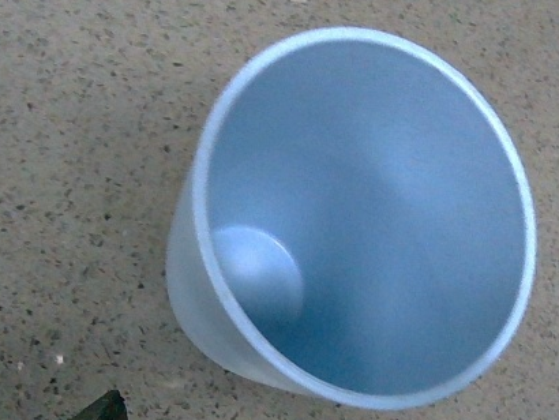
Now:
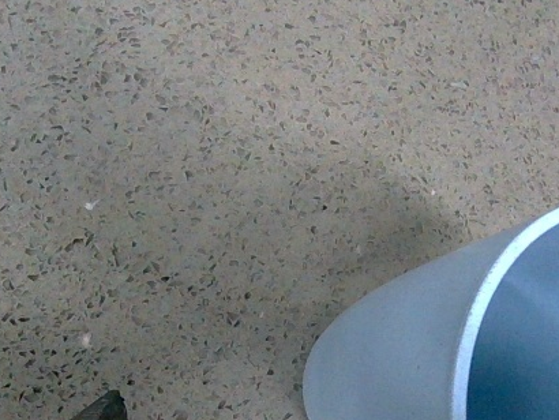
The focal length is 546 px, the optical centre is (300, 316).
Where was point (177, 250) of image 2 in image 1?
[29, 179]
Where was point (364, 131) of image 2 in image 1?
[207, 51]
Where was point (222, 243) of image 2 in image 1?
[75, 169]
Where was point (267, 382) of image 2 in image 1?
[139, 295]
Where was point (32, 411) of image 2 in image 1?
out of view
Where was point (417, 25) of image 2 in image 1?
out of view
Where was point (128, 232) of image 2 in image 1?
out of view
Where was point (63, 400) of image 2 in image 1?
out of view
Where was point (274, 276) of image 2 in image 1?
[132, 195]
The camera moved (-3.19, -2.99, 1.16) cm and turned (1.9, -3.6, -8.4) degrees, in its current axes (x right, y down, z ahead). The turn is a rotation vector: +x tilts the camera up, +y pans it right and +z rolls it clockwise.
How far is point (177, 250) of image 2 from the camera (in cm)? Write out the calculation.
Same point in image 1: (29, 179)
Lens distortion: small
With the camera's turn undone = (29, 179) rotated by (-1.9, 3.6, 8.4) degrees = (93, 167)
Disparity in x = 93 - 177 = -84 px
Pixels from centre = 93 - 300 = -207 px
Depth = (focal length * move right - pixels from centre * move ahead) / disparity = (546 * (-3.19) - (-207) * 1.16) / (-84) = (-1741.74 - (-240.12)) / (-84) = -1501.62 / (-84) = 17.9 cm
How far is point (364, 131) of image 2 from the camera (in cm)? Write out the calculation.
Same point in image 1: (207, 51)
Lens distortion: small
With the camera's turn undone = (207, 51) rotated by (-1.9, 3.6, 8.4) degrees = (280, 67)
Disparity in x = 280 - 364 = -84 px
Pixels from centre = 280 - 300 = -20 px
Depth = (focal length * move right - pixels from centre * move ahead) / disparity = (546 * (-3.19) - (-20) * 1.16) / (-84) = (-1741.74 - (-23.2)) / (-84) = -1718.54 / (-84) = 20.5 cm
